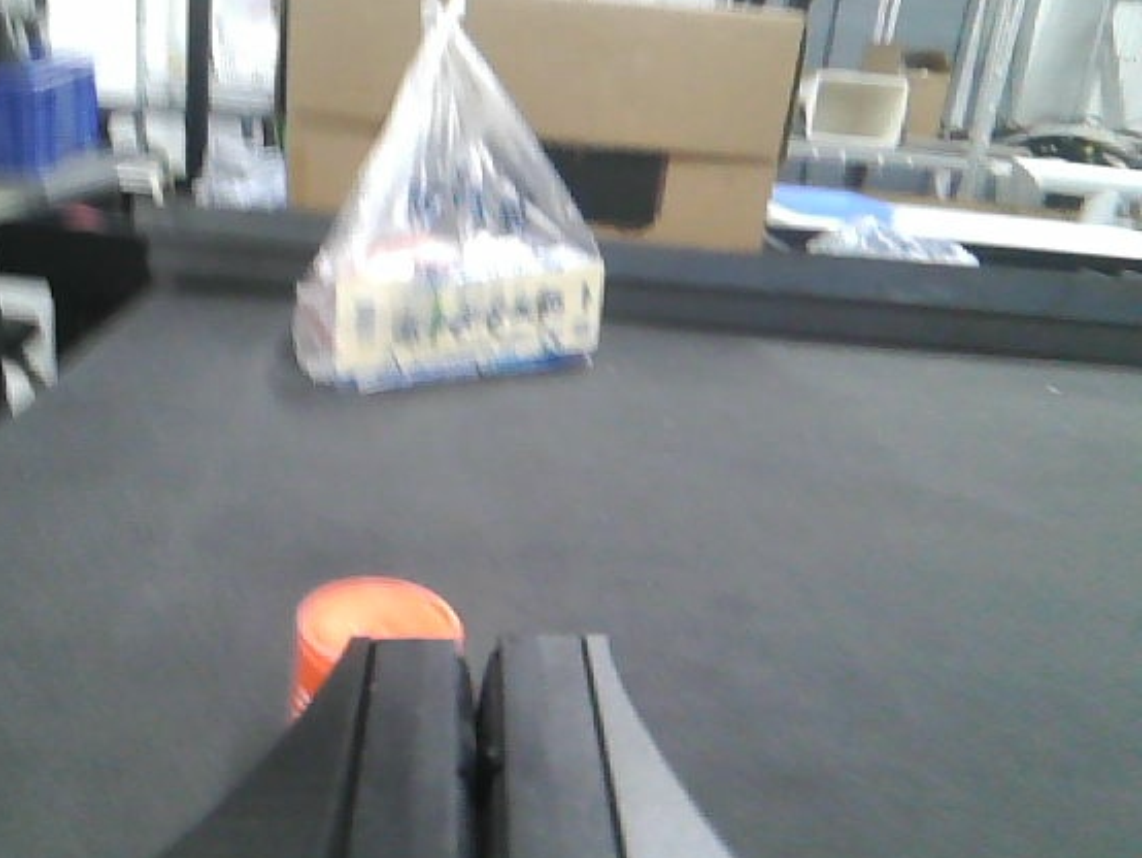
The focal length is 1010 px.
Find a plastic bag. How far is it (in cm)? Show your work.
Location: (456, 267)
Endpoints: (416, 54), (457, 375)
Size in pixels = √((457 - 416)² + (375 - 54)²) = 324 px
Actual size ≈ 22.8 cm
Depth = focal length · actual size / size in pixels = 1010 · 22.8 / 324 = 71.1 cm
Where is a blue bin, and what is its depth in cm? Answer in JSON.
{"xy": [40, 116], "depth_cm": 139.3}
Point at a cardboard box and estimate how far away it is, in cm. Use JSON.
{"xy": [685, 87], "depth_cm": 89.4}
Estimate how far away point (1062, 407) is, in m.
0.817
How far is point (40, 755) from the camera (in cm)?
33.5
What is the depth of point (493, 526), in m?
0.517
